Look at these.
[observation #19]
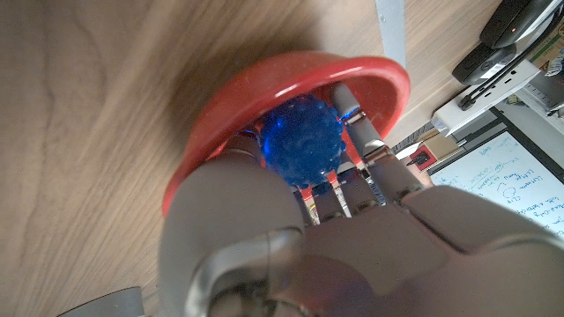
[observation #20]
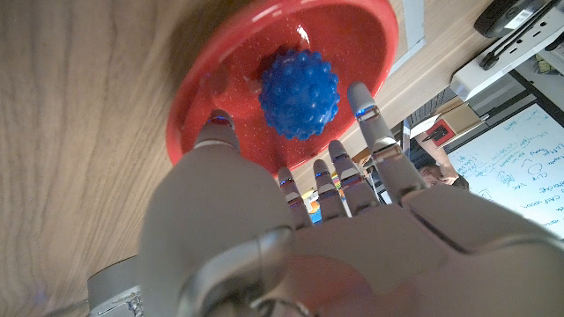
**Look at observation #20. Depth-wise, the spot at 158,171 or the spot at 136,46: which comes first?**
spot at 136,46

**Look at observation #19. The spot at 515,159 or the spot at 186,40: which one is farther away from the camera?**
spot at 515,159

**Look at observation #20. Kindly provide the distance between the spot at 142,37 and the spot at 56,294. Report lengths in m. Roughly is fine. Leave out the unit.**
0.48

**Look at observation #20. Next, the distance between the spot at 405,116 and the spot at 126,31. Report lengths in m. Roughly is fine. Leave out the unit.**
0.52

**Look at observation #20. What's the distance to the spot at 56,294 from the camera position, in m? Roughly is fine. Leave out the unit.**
0.34

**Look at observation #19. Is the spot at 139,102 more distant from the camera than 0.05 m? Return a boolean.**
True

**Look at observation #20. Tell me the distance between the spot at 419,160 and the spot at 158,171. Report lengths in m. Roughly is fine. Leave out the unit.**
1.70

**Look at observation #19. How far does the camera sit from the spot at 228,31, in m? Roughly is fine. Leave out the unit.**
0.09

